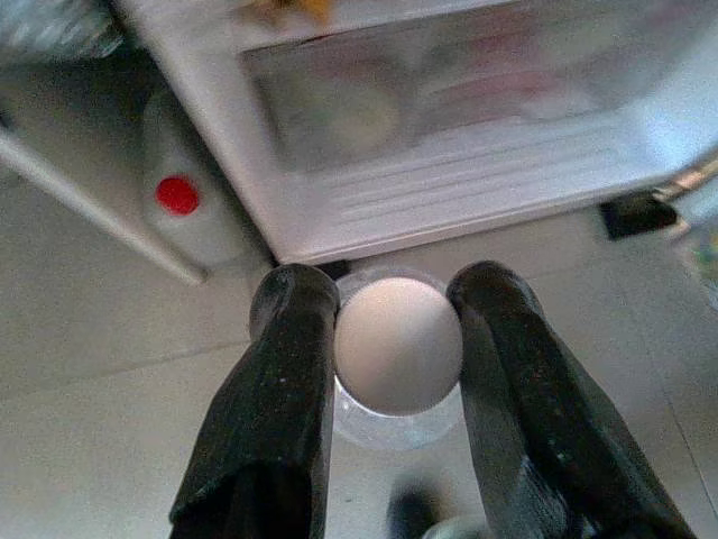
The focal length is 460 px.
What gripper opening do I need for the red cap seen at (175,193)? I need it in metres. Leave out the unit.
0.042
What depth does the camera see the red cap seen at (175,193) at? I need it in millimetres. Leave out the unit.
477
